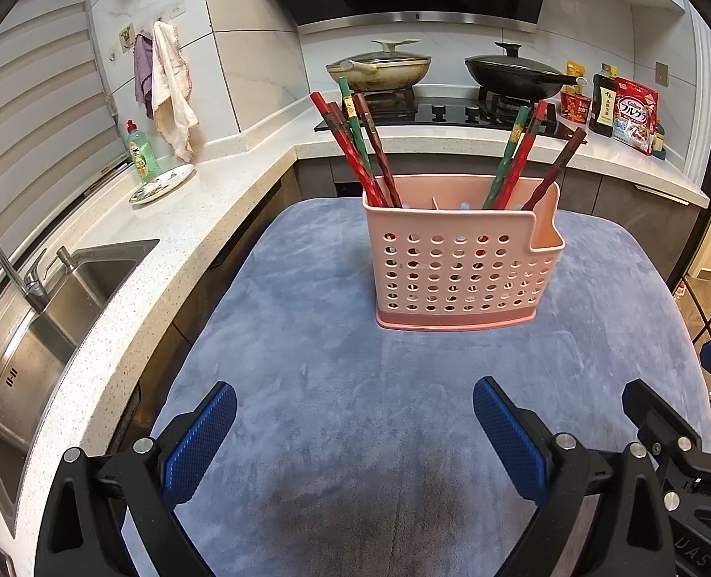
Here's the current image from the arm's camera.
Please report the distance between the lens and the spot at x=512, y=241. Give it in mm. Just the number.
217
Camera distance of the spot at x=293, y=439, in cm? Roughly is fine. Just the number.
24
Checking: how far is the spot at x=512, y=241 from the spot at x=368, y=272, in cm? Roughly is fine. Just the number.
20
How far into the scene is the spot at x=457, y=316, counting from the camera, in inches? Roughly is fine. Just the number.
11
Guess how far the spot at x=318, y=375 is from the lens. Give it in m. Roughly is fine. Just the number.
0.28
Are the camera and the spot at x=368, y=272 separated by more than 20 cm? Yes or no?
yes
